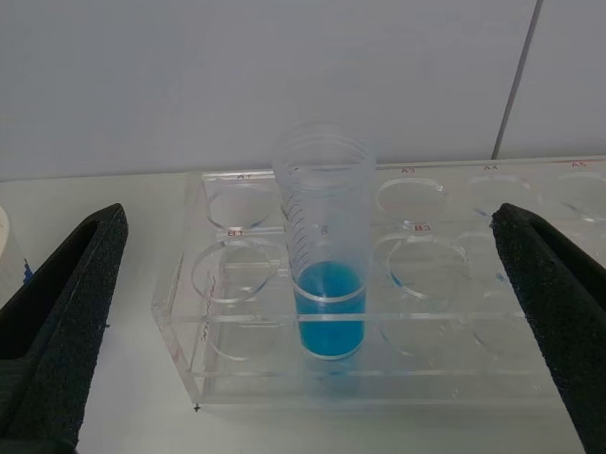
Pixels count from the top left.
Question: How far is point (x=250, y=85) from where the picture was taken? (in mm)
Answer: 299

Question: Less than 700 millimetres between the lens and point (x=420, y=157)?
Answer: Yes.

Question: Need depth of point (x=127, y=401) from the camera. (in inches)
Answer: 9.0

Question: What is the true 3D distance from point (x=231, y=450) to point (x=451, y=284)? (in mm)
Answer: 137

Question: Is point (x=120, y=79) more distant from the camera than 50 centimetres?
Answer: No.

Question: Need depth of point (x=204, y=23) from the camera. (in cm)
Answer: 27.0

